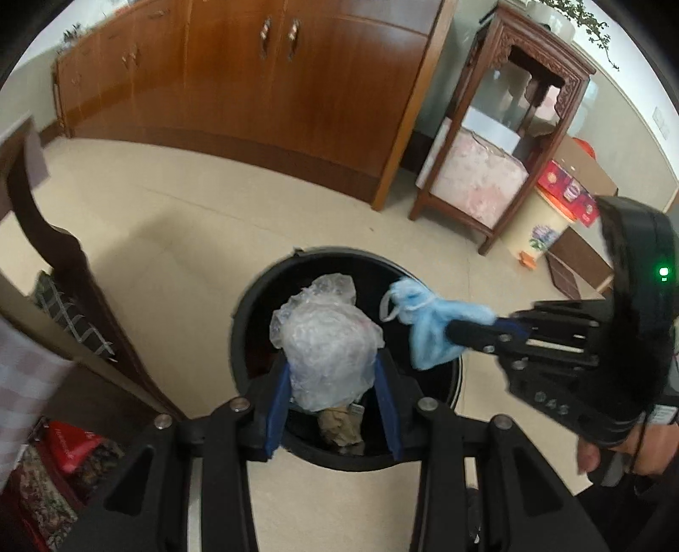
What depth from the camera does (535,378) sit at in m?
0.10

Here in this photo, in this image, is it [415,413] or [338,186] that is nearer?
[415,413]

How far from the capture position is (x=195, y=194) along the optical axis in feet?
2.24

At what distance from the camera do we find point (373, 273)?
32.2 centimetres

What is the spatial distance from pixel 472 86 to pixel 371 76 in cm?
25.6

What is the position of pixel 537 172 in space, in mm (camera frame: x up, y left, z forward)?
(328, -576, 503)

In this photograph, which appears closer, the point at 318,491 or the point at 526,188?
the point at 318,491

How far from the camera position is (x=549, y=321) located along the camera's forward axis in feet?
0.44

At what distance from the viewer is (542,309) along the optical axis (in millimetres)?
150

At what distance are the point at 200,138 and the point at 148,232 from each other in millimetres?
456

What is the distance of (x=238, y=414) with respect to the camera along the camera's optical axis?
70 millimetres

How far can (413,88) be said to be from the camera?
1.529ft

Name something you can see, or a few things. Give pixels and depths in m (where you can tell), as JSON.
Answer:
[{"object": "crumpled clear plastic bag", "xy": [327, 344]}, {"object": "mask", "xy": [429, 323], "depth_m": 0.173}, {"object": "round black trash bin", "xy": [255, 297], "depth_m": 0.255}, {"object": "long wooden cabinet", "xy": [255, 85], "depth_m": 0.566}, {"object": "dark table leg", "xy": [51, 238]}, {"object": "carved wooden stand", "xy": [509, 149], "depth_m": 0.614}]

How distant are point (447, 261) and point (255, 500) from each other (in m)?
0.75

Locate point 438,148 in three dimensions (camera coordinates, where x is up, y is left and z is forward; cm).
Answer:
(39.1, -29.6, 60.2)

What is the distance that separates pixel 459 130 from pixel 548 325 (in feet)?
2.03

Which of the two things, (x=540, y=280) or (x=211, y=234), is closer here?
(x=211, y=234)

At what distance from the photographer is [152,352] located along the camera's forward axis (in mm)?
409
